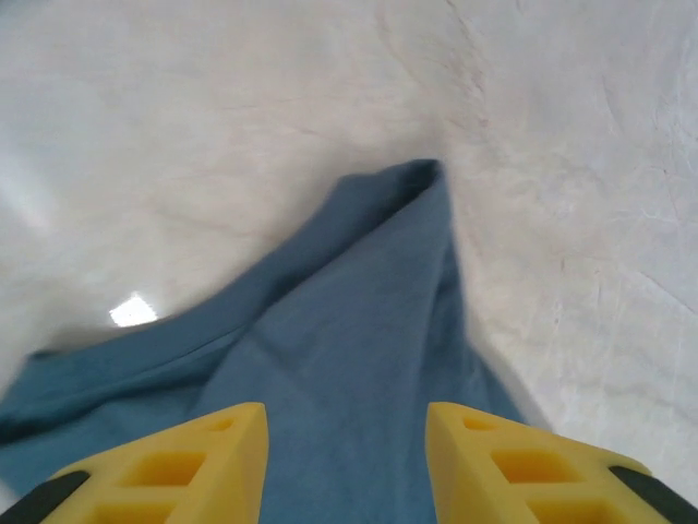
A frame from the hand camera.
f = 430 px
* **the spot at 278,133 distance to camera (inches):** 7
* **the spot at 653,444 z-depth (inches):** 9
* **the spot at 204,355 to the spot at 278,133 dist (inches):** 4
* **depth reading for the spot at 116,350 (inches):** 8
